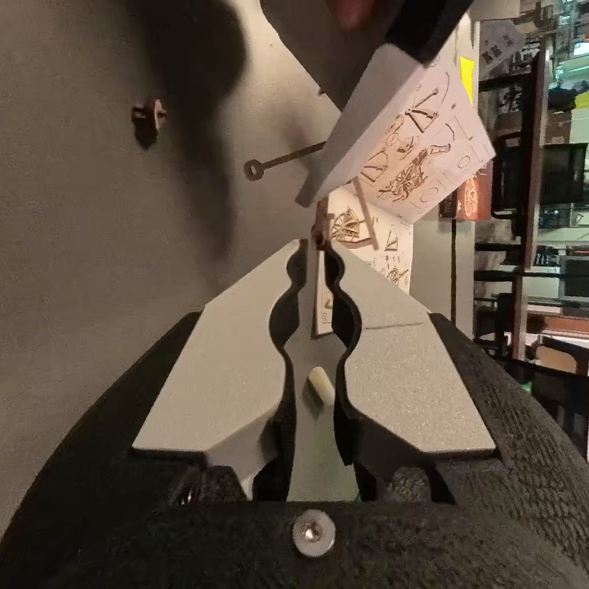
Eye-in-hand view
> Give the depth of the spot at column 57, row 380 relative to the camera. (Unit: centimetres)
10.5 cm
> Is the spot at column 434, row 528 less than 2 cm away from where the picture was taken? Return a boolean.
False
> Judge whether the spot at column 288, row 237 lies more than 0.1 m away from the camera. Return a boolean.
True
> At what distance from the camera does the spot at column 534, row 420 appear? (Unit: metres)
0.068 m
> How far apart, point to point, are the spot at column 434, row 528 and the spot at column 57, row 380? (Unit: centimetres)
9.9 cm
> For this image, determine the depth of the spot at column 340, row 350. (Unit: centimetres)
23.9 cm
